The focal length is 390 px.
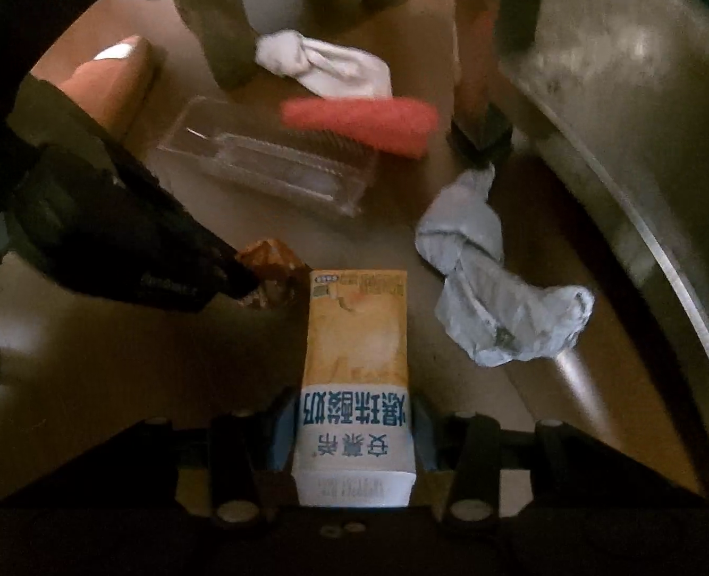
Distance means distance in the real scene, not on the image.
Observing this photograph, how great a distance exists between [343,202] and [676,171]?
0.203 m

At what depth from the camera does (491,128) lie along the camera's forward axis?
0.211 metres

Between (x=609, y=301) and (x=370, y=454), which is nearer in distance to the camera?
(x=370, y=454)

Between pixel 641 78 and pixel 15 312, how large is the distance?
0.553m

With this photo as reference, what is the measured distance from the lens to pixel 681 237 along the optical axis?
0.125 meters

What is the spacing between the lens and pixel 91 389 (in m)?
0.273

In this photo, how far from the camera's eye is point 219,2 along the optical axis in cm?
24.3

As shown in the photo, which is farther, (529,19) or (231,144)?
(231,144)

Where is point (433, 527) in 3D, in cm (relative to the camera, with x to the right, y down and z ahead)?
(1.2, 3.7, 5.2)

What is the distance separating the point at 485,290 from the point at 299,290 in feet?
0.386

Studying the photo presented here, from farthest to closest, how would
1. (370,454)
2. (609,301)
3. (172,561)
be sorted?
(609,301)
(370,454)
(172,561)

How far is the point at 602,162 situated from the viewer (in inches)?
5.41

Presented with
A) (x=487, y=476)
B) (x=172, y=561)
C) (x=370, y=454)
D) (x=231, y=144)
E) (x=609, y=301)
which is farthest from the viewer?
(x=231, y=144)

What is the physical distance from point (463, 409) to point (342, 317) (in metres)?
0.127

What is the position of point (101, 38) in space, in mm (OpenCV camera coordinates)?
(-365, -368, 402)

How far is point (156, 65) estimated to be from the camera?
0.346 meters

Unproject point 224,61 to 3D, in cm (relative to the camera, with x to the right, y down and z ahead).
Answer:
(-11.1, -19.7, 28.9)

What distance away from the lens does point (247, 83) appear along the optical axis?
308mm

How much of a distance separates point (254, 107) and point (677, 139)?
0.298 meters

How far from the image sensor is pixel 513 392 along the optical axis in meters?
0.217

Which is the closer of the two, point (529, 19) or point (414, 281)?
point (529, 19)

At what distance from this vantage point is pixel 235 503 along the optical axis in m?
0.056

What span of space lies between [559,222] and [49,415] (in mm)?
456
